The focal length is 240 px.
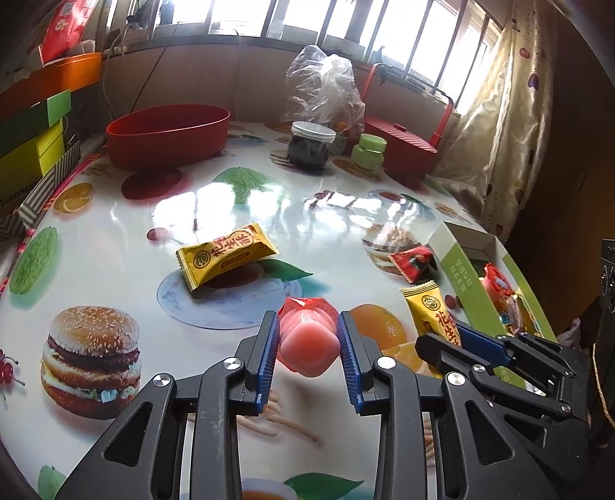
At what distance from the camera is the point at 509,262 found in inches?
10.33

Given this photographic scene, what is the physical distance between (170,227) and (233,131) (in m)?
0.315

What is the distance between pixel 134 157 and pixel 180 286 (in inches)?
8.56

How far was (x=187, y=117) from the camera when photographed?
365mm

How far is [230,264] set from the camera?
0.568 feet

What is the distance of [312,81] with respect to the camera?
14.21 inches

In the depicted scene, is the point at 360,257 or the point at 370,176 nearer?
the point at 360,257

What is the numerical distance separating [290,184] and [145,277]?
0.209 m

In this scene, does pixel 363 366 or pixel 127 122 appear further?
pixel 127 122

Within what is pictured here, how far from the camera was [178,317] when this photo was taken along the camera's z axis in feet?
0.464

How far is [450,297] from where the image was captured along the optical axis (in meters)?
0.219

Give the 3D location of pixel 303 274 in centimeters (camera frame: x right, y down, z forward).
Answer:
(-0.1, 1.4, 19.6)

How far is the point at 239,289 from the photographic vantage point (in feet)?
0.558

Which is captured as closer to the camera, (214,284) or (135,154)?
(214,284)

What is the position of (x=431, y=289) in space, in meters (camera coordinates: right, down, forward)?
(0.091, 0.022, 0.152)

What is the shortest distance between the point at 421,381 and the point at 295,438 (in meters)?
0.085

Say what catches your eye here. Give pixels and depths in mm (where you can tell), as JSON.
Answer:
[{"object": "small green jar", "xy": [369, 152], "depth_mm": 376}, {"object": "pale lid", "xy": [314, 130], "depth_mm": 319}, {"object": "table", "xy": [115, 246], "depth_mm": 162}, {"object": "red handled basket", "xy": [404, 150], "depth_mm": 423}, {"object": "clear plastic bag", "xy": [325, 85]}, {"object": "pink jelly cup", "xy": [308, 339], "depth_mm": 101}]

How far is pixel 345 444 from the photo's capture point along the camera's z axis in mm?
109
